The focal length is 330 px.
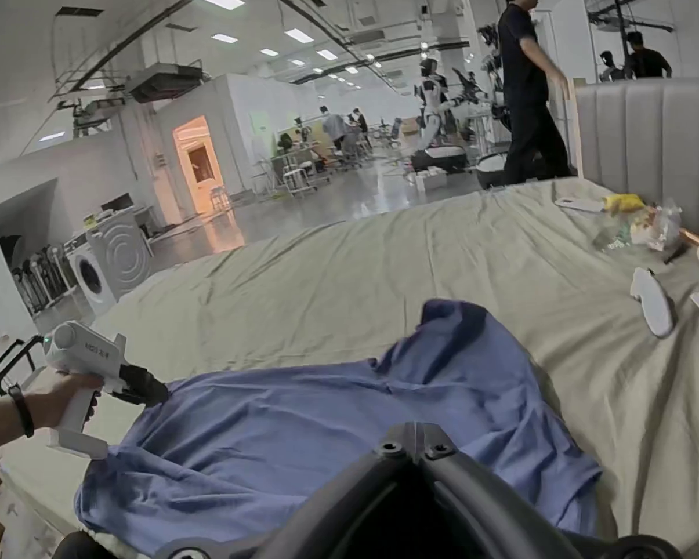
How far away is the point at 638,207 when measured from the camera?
58.1 centimetres

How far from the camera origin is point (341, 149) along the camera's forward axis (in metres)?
6.640

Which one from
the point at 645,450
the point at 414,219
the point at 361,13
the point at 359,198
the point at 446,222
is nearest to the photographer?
the point at 645,450

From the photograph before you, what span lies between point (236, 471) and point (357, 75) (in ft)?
25.667

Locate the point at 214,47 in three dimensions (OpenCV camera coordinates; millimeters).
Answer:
(-3482, -5424, 6279)

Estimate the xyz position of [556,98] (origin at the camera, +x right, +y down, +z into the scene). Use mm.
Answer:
(2159, -2038, 2755)

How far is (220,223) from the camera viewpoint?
5459 millimetres

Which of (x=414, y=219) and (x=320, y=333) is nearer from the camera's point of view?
(x=320, y=333)

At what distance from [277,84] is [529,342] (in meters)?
8.366

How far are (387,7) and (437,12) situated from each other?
119.6 cm

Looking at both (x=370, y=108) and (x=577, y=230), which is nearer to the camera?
(x=577, y=230)

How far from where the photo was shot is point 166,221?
7.118 m

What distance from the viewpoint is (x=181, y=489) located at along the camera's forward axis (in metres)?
0.328

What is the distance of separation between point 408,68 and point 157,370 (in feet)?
24.942

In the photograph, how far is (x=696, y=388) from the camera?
8.04 inches

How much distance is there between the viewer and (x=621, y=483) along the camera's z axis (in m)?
0.178

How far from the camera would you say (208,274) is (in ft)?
3.622

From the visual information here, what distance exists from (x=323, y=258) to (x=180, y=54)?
8500mm

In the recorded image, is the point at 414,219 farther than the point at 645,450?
Yes

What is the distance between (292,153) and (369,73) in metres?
2.704

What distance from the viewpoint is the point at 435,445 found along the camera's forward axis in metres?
0.086

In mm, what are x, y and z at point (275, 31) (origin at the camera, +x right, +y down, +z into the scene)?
(-1996, -5641, 6171)

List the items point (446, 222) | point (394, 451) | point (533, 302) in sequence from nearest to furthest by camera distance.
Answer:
1. point (394, 451)
2. point (533, 302)
3. point (446, 222)
